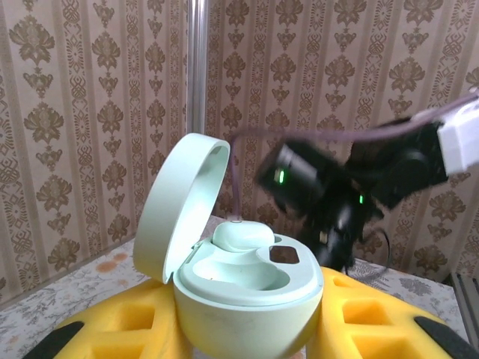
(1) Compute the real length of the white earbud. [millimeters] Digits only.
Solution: 19
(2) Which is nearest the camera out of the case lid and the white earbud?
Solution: case lid
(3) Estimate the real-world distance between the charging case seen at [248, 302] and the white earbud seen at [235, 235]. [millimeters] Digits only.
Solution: 27
